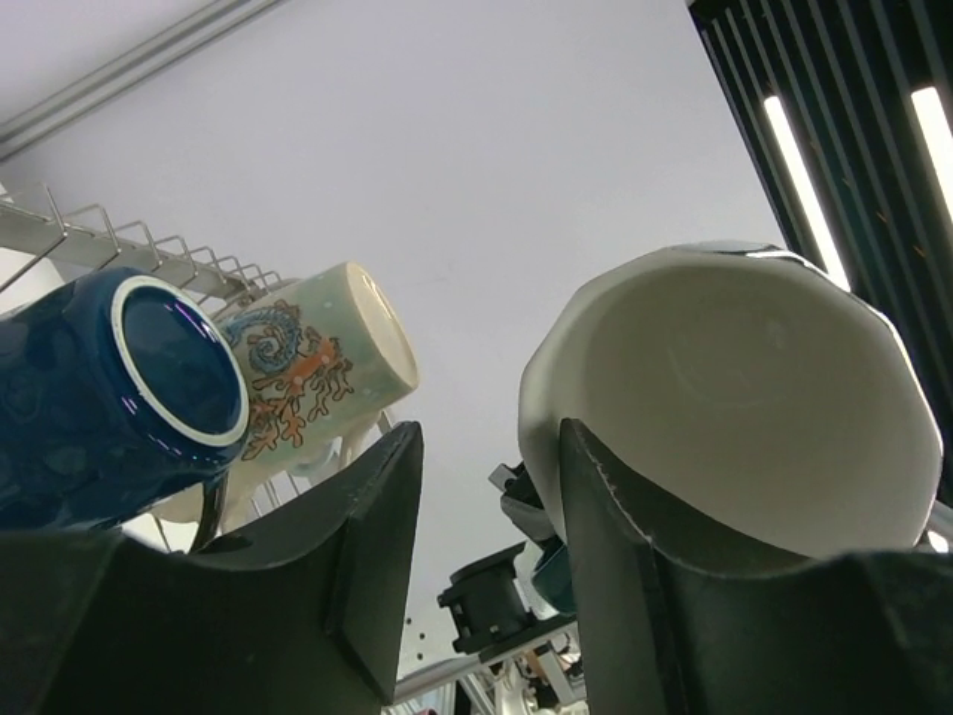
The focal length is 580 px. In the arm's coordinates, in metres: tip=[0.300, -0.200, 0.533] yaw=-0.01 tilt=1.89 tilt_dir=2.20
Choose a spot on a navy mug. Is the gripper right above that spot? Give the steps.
Navy mug: pixel (124, 395)
Where the gripper would land: (487, 433)
Error right in the picture ≈ -0.058 m
Error up in the picture ≈ 0.025 m
Picture right, in the arm's axes = (cos(yaw), sin(yaw)) = (cos(-0.01), sin(-0.01)) = (1.000, -0.010)
Picture up, in the arm's axes = (-sin(yaw), cos(yaw)) = (0.010, 1.000)
Move = error right × picture right + error up × picture up = -0.058 × (1.000, -0.010) + 0.025 × (0.010, 1.000) = (-0.058, 0.026) m
Target = tip + move = (0.300, -0.200) + (-0.058, 0.026) = (0.242, -0.174) m
Length of the move = √((-0.058)² + 0.026²) = 0.064 m
Lined up (within 0.02 m)? 0.064 ≥ 0.02, so no
